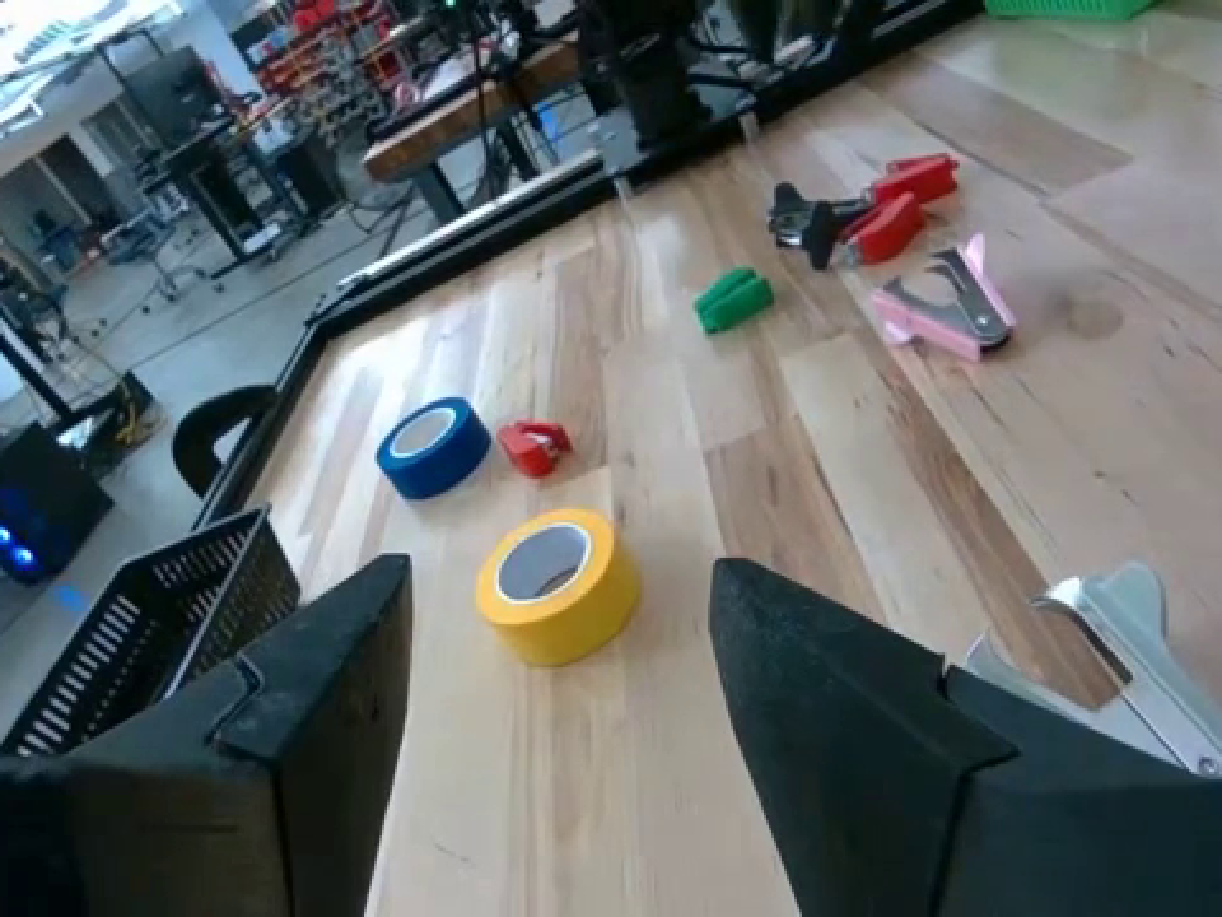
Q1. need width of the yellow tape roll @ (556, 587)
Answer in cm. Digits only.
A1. 5.4

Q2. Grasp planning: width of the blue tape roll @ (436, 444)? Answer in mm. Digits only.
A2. 58

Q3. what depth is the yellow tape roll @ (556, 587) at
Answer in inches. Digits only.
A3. 12.5

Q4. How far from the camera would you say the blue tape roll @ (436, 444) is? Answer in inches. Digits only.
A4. 17.6

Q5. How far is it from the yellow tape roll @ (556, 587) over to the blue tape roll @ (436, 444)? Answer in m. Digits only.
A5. 0.152

